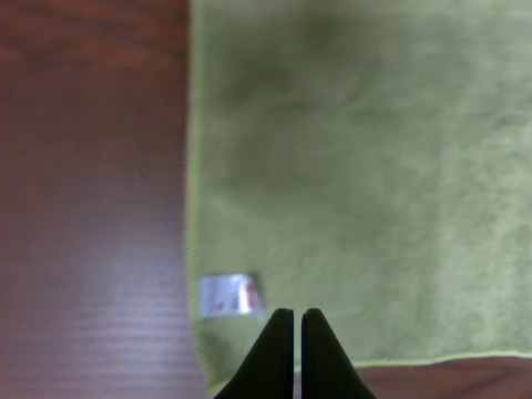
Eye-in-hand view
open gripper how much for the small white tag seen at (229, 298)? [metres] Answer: about 0.032 m
